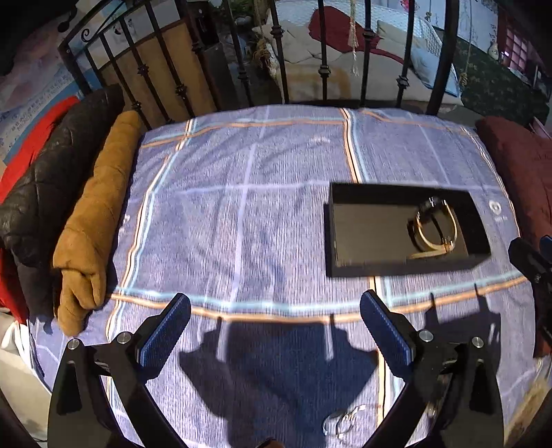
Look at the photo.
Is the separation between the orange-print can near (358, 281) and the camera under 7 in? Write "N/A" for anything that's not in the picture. N/A
Is it pixel (283, 158) or pixel (346, 58) that's farther from the camera? pixel (346, 58)
Find any cloth and give the pixel. Write "N/A" for anything that's not in the picture. (242, 207)
Work out how far pixel (434, 143) is from the camera's viewpoint. 10.9 in
